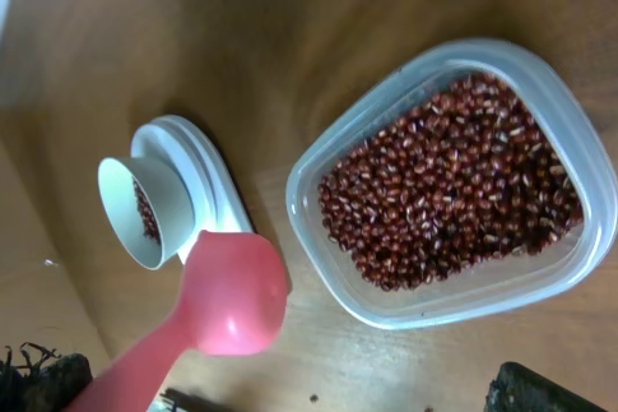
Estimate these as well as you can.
Q: Quick check: the bowl seen at (509, 282) wider than 19 cm?
A: nope
Q: Give me the depth of the bowl seen at (509, 282). Answer in cm. Roughly is fine. Leave out the unit.
A: 19
